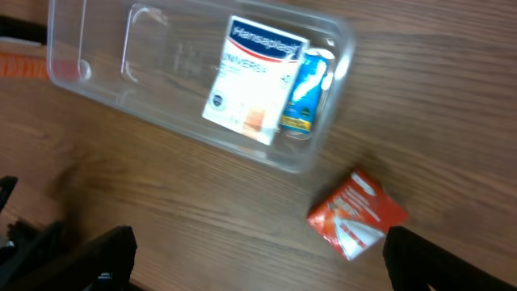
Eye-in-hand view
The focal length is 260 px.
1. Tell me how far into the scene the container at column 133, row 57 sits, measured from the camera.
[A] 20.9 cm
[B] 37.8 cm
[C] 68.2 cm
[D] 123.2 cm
B
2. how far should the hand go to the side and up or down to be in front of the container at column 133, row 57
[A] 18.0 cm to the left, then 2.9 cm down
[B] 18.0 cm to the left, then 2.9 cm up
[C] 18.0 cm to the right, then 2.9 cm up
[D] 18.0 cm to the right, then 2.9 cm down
B
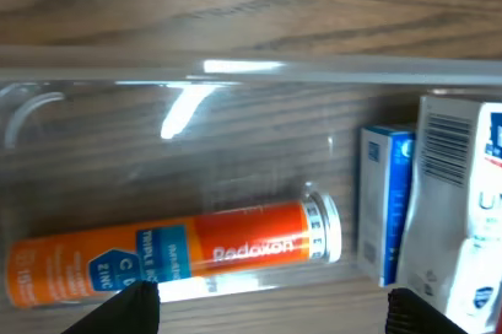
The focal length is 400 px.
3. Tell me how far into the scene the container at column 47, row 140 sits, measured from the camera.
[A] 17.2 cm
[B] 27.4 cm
A
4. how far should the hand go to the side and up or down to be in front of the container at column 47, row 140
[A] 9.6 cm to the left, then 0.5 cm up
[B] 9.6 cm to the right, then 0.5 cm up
A
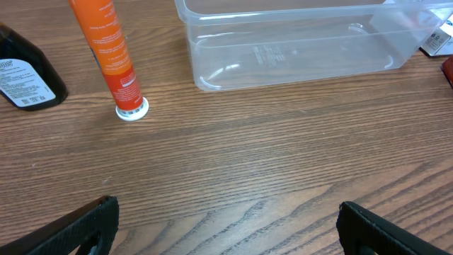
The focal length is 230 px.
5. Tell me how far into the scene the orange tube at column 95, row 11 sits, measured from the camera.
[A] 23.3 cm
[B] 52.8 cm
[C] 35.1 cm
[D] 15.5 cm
D
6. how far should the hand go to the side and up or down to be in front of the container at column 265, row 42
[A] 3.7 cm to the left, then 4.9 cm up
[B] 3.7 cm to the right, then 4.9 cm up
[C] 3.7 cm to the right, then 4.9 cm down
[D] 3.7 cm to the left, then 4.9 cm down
B
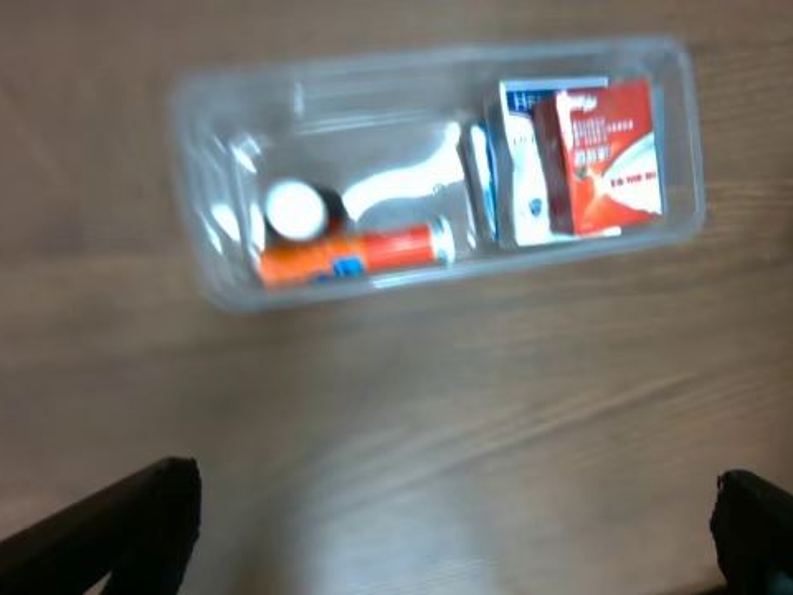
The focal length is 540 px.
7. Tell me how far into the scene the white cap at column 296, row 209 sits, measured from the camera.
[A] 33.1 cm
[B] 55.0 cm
A
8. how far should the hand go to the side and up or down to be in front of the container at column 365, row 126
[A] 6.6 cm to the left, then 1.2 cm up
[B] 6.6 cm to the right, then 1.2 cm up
A
